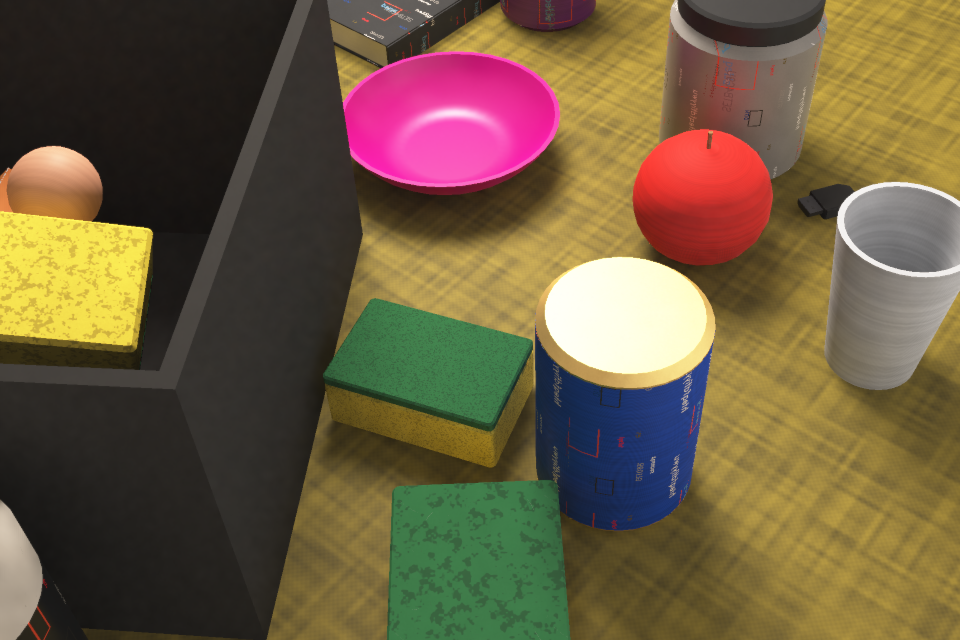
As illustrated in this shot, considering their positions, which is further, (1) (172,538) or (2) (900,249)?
(2) (900,249)

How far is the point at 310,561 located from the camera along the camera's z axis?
1.715 ft

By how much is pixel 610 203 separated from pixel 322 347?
206 mm

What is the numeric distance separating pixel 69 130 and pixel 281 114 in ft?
0.650

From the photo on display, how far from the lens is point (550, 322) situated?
46.9cm

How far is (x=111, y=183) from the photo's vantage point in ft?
2.139

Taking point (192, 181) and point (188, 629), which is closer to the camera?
point (188, 629)

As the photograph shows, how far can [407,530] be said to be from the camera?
49.3cm

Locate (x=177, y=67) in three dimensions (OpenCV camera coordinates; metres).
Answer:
(-0.155, -0.130, 0.589)

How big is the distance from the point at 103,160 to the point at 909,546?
0.463 m

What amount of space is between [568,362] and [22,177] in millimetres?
245

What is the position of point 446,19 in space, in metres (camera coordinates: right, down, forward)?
(-0.023, -0.211, 0.803)

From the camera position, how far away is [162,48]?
58.1 centimetres

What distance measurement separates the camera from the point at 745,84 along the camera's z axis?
63.0 cm

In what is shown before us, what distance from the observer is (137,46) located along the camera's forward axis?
22.90 inches

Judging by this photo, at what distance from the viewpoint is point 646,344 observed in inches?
18.04

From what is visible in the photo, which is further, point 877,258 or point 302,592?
point 877,258
